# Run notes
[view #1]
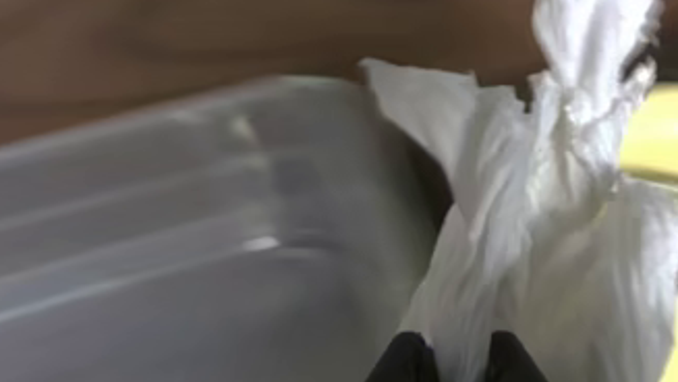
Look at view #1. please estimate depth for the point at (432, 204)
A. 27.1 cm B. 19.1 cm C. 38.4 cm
A. 27.1 cm
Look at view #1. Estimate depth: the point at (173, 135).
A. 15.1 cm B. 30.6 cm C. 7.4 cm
B. 30.6 cm
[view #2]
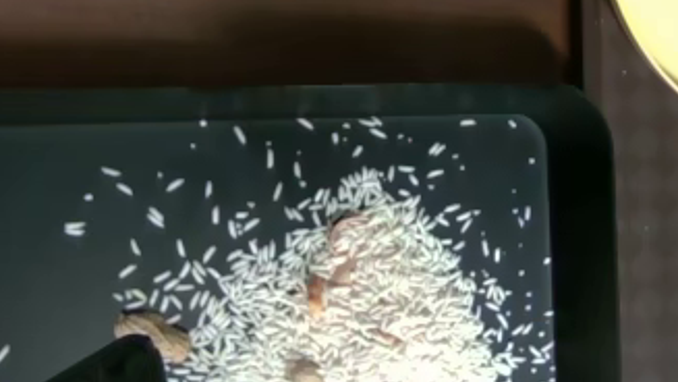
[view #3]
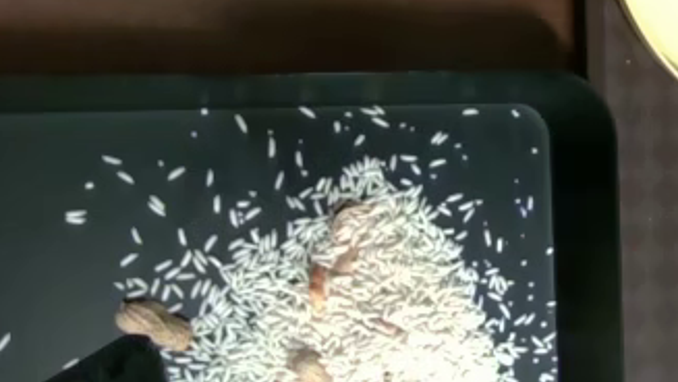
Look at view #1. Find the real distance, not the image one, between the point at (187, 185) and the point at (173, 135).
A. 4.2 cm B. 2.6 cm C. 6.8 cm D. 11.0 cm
B. 2.6 cm
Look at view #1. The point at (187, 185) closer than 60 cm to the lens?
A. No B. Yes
B. Yes
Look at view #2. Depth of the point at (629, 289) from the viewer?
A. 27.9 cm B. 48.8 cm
A. 27.9 cm
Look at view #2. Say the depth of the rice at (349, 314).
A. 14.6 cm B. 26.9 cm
B. 26.9 cm
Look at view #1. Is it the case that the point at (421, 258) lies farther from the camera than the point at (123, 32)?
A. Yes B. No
B. No
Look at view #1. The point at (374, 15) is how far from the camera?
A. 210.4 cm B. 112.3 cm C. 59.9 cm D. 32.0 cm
D. 32.0 cm
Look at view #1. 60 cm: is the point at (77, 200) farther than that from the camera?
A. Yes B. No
B. No
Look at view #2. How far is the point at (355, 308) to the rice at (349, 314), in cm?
0.3 cm
